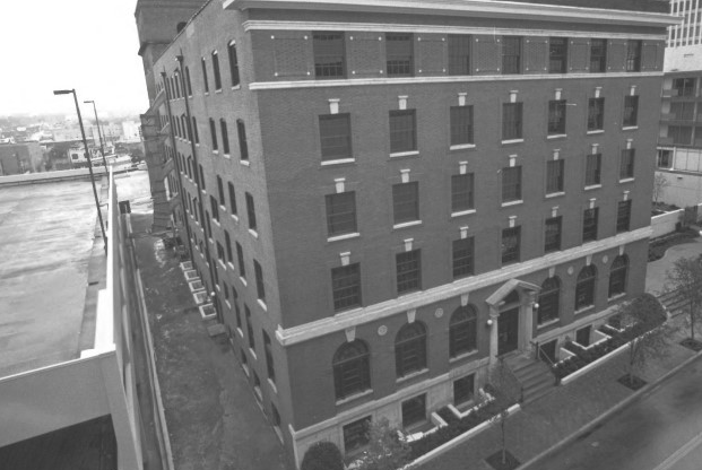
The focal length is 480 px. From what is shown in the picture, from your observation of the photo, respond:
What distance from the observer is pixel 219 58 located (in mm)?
25123

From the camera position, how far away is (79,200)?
4748 cm

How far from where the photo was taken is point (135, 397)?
2479 cm

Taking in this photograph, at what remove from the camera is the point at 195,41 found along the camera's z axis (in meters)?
30.4

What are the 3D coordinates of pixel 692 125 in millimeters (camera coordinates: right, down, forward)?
(50245, -16050, 68047)

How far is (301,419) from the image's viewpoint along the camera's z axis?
80.8ft

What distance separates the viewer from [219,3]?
2311 cm

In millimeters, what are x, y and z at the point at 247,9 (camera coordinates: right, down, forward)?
(-4304, -9377, 20002)

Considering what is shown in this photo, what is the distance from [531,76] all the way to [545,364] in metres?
18.4

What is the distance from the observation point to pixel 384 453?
2163 centimetres

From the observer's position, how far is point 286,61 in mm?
20944

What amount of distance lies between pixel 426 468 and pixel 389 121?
58.9 feet

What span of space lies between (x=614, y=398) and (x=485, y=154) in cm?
1702

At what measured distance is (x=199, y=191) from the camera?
40249 mm

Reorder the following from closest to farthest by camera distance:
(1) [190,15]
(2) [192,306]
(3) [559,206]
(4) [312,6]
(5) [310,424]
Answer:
(4) [312,6], (5) [310,424], (3) [559,206], (2) [192,306], (1) [190,15]

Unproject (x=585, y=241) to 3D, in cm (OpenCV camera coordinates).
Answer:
(1643, 43, 3302)

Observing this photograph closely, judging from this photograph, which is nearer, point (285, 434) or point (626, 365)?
point (285, 434)

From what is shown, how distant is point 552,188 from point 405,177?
1187cm

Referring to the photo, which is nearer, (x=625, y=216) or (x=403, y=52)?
(x=403, y=52)

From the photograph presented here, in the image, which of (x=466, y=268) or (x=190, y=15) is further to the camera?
(x=190, y=15)

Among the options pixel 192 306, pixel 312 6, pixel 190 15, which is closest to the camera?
pixel 312 6

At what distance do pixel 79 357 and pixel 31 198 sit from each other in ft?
144

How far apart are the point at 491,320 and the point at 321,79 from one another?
57.4 ft
